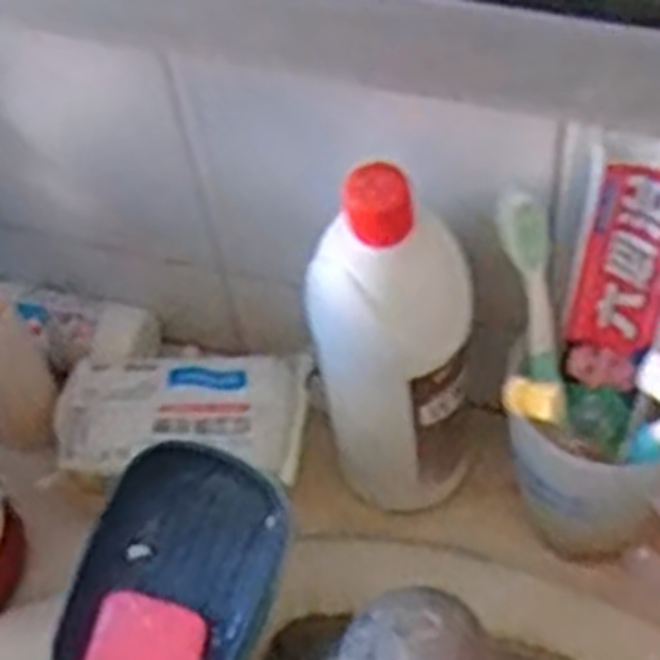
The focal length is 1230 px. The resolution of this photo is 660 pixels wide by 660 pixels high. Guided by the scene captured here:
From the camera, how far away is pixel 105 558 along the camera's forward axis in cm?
50.1

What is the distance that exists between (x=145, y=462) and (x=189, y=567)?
0.046 meters

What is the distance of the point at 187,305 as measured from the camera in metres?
0.587

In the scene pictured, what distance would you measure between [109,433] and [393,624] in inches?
7.33

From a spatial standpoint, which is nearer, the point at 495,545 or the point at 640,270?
the point at 640,270

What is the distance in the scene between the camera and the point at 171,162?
1.670ft

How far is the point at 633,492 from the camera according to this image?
452 millimetres

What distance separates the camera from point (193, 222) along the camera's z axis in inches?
21.37

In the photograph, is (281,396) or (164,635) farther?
(281,396)

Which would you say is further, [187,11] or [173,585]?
[173,585]

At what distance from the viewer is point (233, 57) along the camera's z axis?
43.1 cm

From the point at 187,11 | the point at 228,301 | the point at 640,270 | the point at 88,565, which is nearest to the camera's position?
the point at 187,11

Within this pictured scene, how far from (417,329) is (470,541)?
0.473 ft

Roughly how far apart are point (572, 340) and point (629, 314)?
0.024 meters

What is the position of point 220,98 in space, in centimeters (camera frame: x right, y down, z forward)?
(-4.0, -8.6, 46.0)

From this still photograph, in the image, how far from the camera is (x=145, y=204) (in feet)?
1.776

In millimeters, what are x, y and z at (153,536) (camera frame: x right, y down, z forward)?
(-72, 84, 505)

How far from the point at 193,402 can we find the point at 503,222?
18.4cm

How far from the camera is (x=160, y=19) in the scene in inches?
16.38

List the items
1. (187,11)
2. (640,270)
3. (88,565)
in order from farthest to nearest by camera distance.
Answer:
(88,565) → (640,270) → (187,11)

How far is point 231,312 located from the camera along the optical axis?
0.579m

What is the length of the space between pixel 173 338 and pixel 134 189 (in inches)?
4.26

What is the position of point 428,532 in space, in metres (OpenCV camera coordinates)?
(0.046, 0.094, 0.567)
